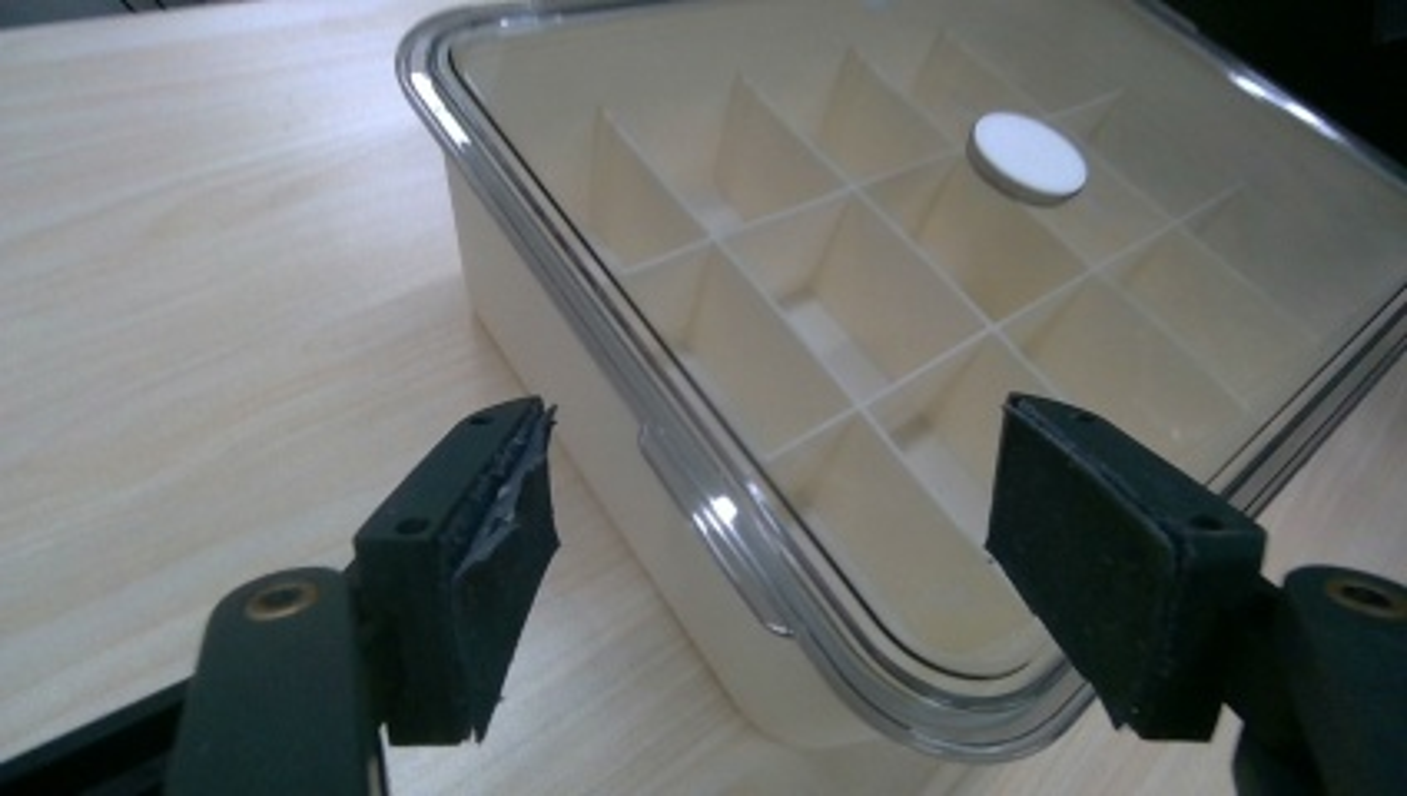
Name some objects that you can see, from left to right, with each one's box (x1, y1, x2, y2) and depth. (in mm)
- beige compartment storage box: [402, 0, 1407, 760], 246 mm
- white round cap: [969, 113, 1088, 206], 202 mm

